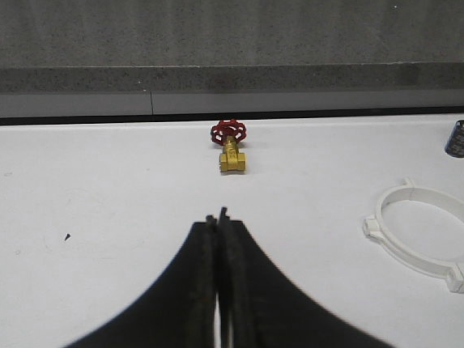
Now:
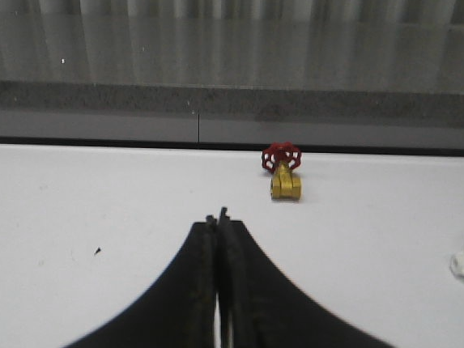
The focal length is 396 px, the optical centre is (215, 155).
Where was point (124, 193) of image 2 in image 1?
[86, 175]
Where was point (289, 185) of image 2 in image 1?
[235, 160]
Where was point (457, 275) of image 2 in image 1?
[367, 235]
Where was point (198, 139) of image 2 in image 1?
[152, 112]
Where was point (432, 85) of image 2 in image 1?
[364, 54]
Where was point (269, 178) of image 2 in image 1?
[217, 151]
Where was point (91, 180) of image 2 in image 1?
[53, 164]
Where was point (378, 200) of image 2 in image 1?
[312, 166]
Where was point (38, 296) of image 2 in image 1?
[20, 285]
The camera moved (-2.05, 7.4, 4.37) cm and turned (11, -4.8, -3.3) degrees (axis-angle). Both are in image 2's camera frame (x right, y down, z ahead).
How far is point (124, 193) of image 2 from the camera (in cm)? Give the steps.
Same point in image 1: (86, 175)
Lens distortion: small
With the camera's turn undone = (86, 175) rotated by (-11, 4.8, 3.3) degrees = (116, 245)
Parallax in y = 245 - 193 = 52 px
Pixels from centre = 245 - 155 = 90 px
Depth = (focal length * move down - pixels from centre * move ahead) / parallax = (396 * 7.4 - 90 * 4.37) / 52 = (2930.4 - 393.3) / 52 = 2537.1 / 52 = 48.8 cm
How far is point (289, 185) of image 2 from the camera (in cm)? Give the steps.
Same point in image 1: (235, 160)
Lens distortion: small
With the camera's turn undone = (235, 160) rotated by (-11, 4.8, 3.3) degrees = (267, 240)
Parallax in y = 240 - 185 = 55 px
Pixels from centre = 240 - 155 = 85 px
Depth = (focal length * move down - pixels from centre * move ahead) / parallax = (396 * 7.4 - 85 * 4.37) / 55 = (2930.4 - 371.45) / 55 = 2558.95 / 55 = 46.5 cm
